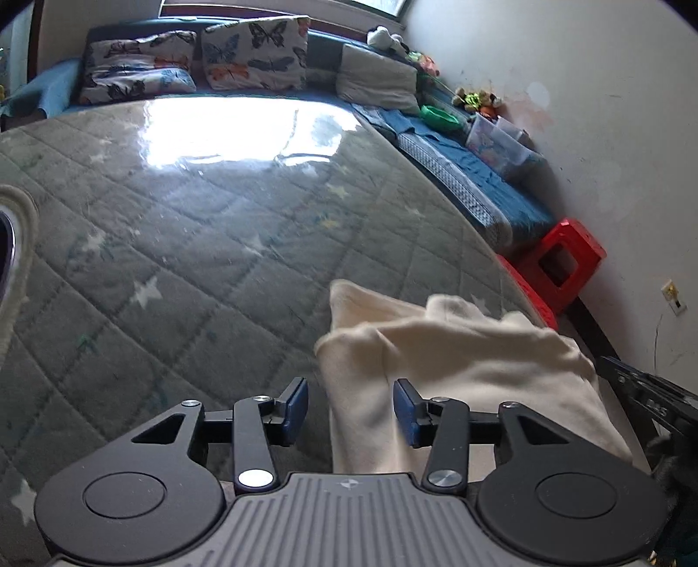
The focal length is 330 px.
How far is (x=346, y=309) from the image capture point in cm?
21.3

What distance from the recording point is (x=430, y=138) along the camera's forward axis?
1598 millimetres

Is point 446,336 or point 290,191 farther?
point 290,191

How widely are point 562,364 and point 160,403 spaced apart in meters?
0.294

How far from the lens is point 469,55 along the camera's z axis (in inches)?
67.79

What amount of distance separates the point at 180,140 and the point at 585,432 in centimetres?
49.0

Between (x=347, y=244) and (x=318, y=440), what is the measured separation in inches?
6.55

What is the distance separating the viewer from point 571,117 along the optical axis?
51.67 inches

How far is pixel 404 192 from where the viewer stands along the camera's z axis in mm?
370

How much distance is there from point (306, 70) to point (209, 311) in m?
2.021

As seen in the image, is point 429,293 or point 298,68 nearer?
point 429,293

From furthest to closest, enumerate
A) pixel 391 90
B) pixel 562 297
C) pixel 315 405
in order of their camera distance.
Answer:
pixel 391 90
pixel 562 297
pixel 315 405

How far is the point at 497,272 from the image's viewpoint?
33.1 cm

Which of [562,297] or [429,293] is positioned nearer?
[429,293]

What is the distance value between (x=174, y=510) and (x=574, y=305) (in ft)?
6.889

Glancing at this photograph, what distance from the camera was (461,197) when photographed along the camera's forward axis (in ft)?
4.409

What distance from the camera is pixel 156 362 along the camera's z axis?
0.155 meters

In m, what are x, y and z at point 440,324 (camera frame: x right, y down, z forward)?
(0.058, 0.010, 0.197)

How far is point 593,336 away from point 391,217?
6.133ft

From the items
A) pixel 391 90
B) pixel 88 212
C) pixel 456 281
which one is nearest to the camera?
pixel 88 212

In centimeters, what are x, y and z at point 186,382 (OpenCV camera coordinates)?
(-8.6, 4.0, 15.5)

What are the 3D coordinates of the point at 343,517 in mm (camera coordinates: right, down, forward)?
(-1, 40, 53)

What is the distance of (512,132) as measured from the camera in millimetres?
1498
